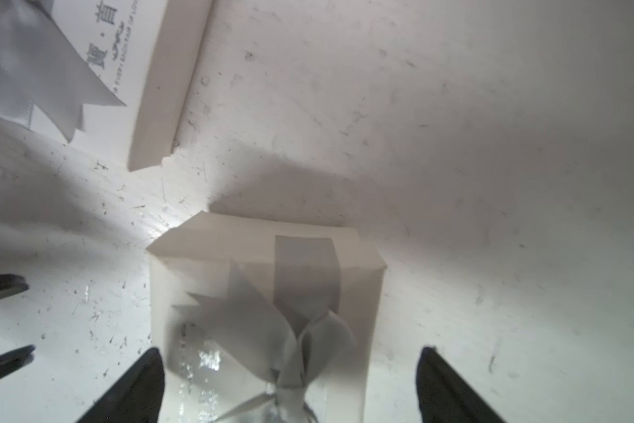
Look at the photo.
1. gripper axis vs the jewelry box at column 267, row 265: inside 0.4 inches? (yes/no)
no
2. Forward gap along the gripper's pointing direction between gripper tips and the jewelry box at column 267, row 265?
about 1.4 centimetres
